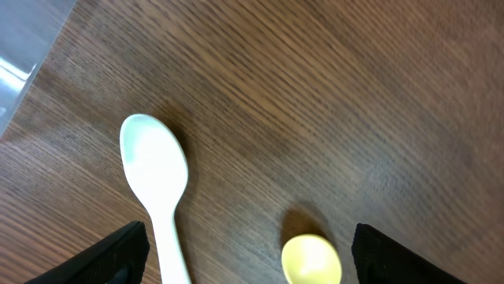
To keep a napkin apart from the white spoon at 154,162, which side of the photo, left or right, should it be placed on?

right

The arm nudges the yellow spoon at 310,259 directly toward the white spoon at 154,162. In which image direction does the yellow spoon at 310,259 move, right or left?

left

